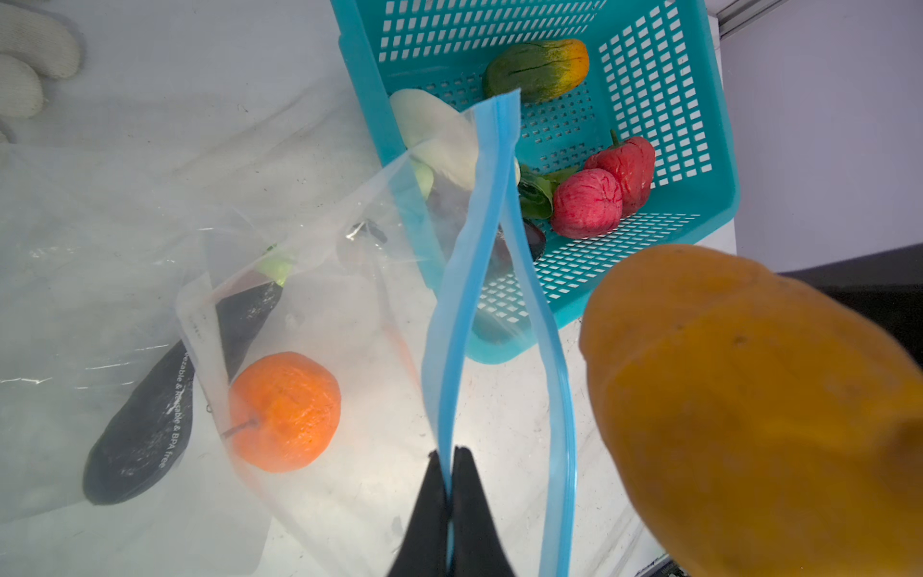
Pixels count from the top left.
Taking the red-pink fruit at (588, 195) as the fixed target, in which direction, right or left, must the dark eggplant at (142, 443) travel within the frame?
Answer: right
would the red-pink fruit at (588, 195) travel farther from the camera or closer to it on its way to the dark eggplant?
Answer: closer
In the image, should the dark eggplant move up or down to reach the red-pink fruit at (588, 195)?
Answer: up
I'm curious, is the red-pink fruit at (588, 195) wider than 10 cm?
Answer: no
